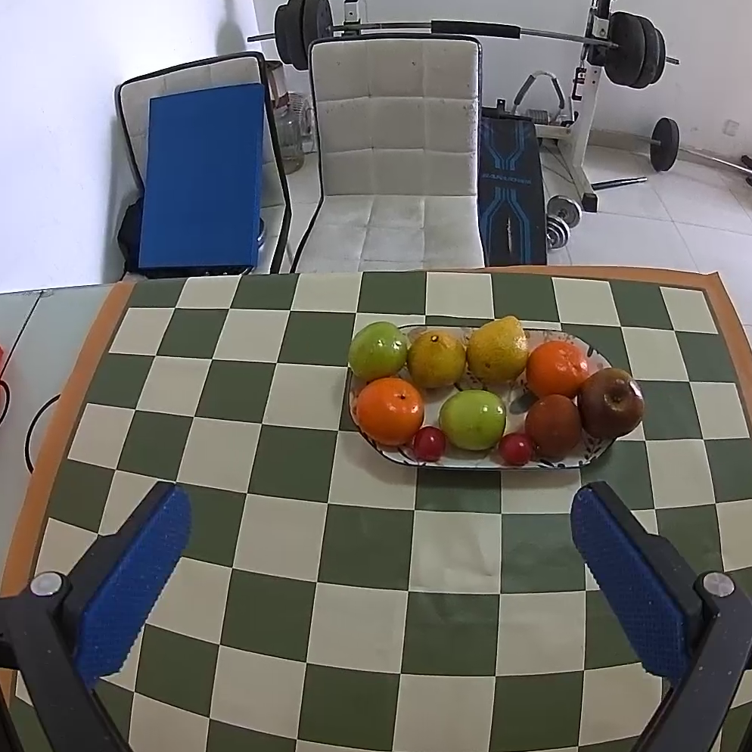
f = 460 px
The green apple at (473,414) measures 58 millimeters across.
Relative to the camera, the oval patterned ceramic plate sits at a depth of 407 millimeters.
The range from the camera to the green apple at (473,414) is 387 millimeters.
